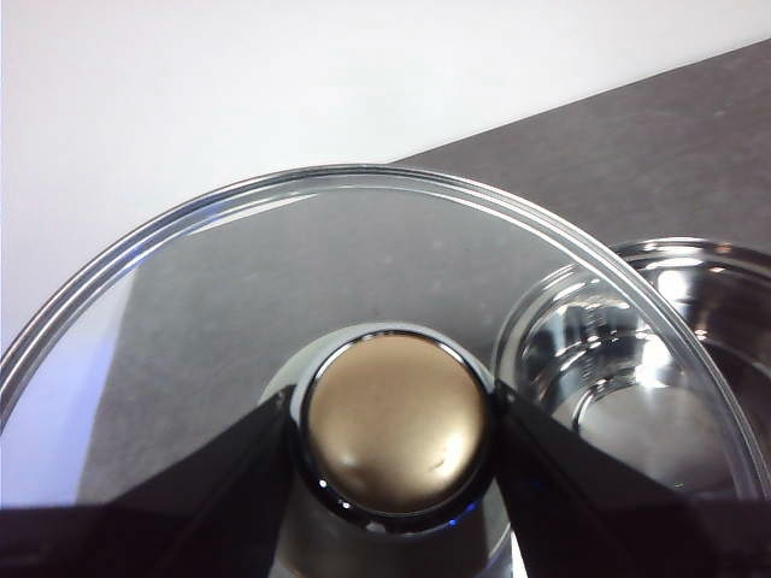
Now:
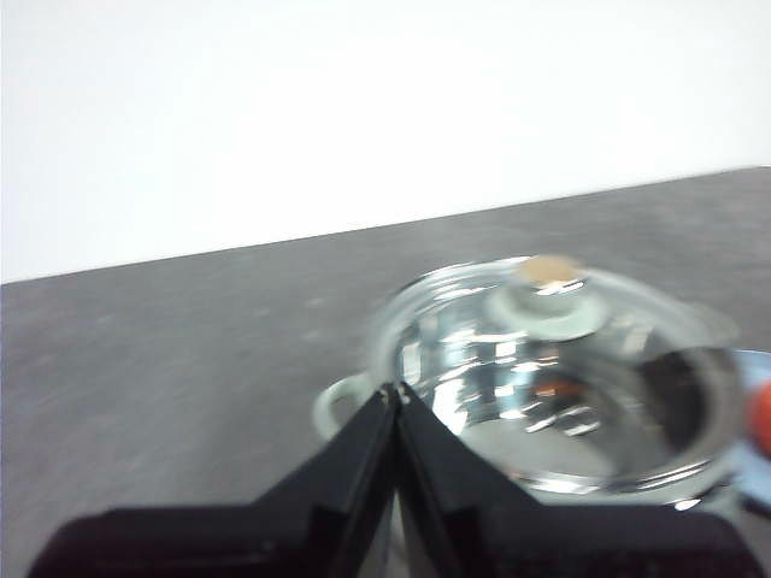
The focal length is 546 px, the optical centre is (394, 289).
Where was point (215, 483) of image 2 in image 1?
hidden
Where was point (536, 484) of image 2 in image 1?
hidden
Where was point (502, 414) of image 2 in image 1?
[637, 381]
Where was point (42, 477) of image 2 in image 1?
hidden
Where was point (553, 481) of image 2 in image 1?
hidden
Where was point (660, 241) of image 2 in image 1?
out of view
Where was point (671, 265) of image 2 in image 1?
out of view
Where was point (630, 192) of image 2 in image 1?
out of view
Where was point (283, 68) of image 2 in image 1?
out of view
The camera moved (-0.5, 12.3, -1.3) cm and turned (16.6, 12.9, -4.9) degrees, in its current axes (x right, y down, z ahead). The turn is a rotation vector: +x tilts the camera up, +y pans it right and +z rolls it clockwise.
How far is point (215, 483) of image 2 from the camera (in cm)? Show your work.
Same point in image 1: hidden, so can't triangulate
Estimated depth ≈ 44.4 cm
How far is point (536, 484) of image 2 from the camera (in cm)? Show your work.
Same point in image 1: hidden, so can't triangulate
Estimated depth ≈ 26.8 cm
